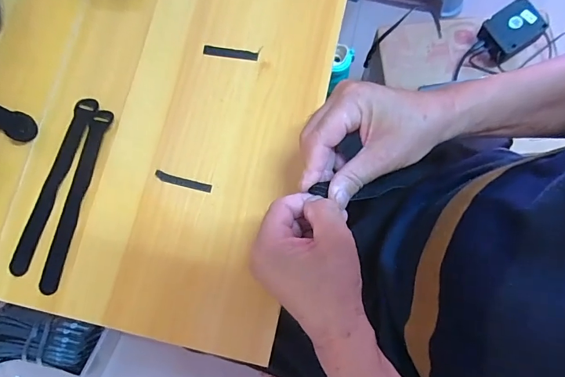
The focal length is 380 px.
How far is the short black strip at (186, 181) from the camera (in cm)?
40.3
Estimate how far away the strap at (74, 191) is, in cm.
41.2
